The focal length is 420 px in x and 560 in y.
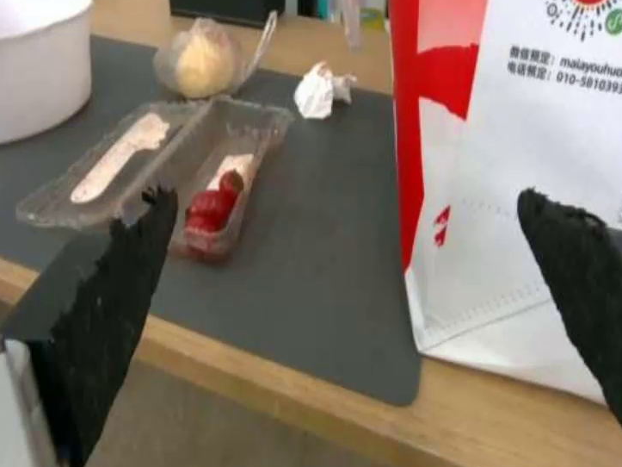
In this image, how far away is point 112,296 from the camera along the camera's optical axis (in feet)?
0.296

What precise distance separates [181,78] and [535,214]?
501 millimetres

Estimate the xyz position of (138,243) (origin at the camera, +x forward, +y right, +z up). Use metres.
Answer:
(0.101, -0.042, -0.002)

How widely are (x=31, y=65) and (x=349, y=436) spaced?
1.383 ft

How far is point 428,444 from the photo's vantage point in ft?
0.881

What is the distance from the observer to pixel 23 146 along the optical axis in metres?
0.457

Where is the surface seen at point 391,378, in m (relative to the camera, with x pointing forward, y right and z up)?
(0.295, 0.057, -0.075)

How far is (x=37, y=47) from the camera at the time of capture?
0.430 metres

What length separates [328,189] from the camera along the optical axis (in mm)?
437

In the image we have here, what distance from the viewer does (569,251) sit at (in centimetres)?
10.3

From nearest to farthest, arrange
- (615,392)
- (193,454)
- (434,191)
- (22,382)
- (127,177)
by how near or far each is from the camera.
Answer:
1. (22,382)
2. (615,392)
3. (434,191)
4. (127,177)
5. (193,454)

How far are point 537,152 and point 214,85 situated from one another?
41.4 centimetres

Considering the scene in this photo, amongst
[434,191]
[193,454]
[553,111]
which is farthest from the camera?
[193,454]

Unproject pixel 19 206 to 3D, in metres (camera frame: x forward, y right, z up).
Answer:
(0.388, -0.269, 0.019)

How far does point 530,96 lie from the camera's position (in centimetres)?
22.1

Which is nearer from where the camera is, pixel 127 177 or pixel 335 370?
pixel 335 370

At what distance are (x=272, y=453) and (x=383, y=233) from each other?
81.8cm

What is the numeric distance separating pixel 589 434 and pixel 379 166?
27.0 cm

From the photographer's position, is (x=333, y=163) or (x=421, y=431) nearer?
(x=421, y=431)

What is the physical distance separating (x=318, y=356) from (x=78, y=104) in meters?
0.401

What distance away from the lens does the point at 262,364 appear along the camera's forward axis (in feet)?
0.982

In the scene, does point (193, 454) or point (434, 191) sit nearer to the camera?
point (434, 191)

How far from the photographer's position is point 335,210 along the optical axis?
413mm
